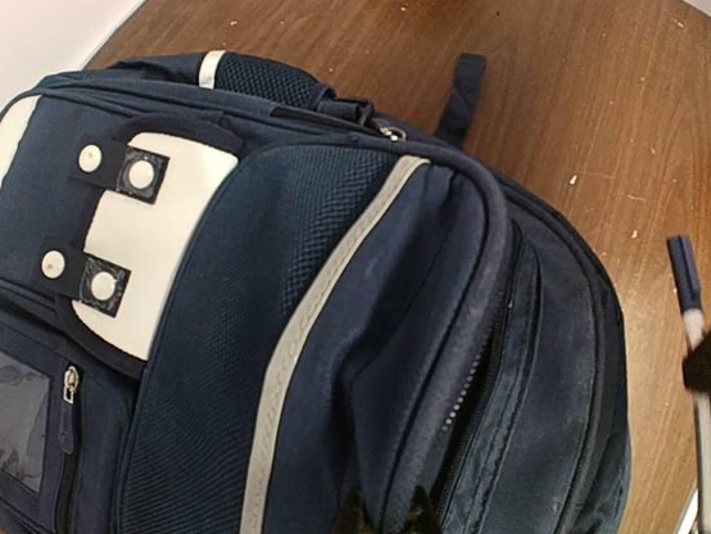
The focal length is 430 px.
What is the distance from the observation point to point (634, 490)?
0.754 feet

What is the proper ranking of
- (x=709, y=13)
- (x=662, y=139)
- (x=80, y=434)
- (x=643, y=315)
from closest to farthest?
(x=80, y=434), (x=643, y=315), (x=662, y=139), (x=709, y=13)

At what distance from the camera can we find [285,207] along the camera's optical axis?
15.7cm

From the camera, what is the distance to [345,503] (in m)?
0.08

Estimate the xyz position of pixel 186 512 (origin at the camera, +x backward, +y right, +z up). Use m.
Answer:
(-0.145, -0.069, -0.097)

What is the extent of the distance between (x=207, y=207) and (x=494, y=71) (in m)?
0.28

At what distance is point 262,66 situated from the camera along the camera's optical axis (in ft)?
0.82

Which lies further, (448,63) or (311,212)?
(448,63)

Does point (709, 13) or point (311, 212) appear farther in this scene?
point (709, 13)

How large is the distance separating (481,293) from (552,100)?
31.4 centimetres

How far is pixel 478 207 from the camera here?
108 mm

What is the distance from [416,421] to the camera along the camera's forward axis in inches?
3.23

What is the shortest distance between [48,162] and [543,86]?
1.244ft

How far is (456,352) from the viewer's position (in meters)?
0.09

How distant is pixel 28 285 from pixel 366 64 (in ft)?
1.02

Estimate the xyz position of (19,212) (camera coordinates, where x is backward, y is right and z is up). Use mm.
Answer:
(-200, -196, 33)

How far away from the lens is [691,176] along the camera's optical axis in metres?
0.30
